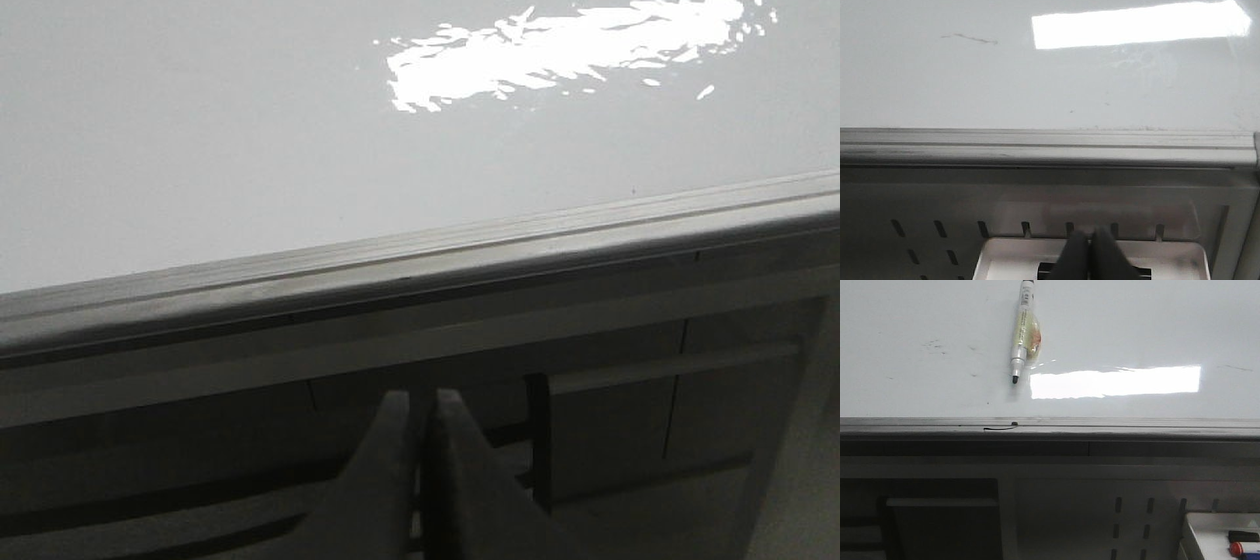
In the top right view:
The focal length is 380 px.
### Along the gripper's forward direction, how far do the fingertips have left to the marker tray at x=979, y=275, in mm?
174 mm more.

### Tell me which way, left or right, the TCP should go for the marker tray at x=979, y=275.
Pretty sure it's left.

